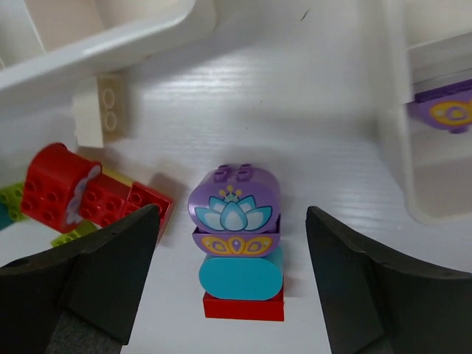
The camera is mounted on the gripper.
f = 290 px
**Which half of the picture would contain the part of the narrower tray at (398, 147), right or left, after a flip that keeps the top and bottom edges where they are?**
left

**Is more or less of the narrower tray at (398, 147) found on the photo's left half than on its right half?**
less

